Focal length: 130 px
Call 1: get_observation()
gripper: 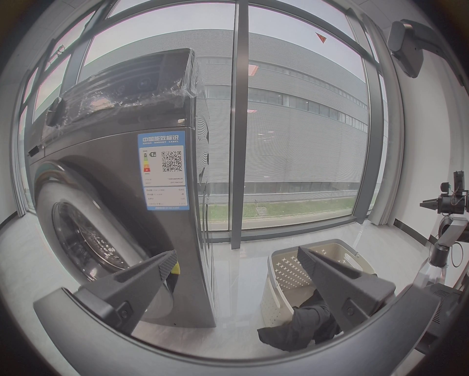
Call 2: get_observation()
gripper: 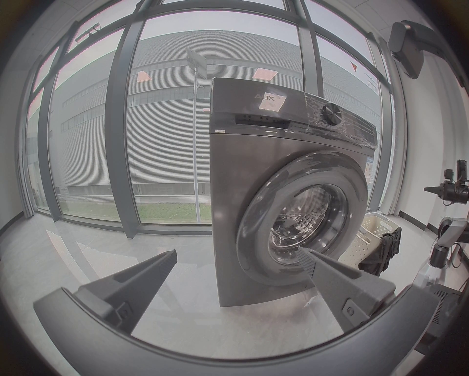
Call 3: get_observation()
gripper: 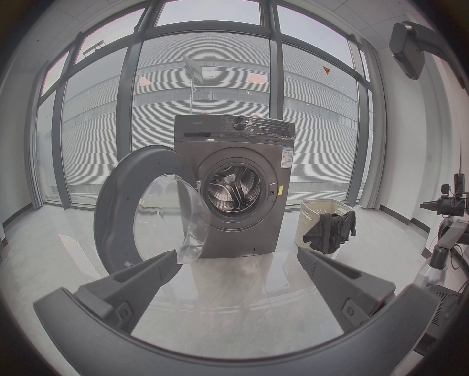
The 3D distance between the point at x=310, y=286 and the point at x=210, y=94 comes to 164 centimeters.
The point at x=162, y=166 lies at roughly 32 centimeters from the camera.
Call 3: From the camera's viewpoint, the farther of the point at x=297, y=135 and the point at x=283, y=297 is the point at x=297, y=135.
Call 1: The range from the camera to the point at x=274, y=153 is 84 centimeters.
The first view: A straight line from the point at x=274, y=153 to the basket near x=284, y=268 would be 69 centimeters long.
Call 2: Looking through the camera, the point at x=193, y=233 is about 98 centimeters away.
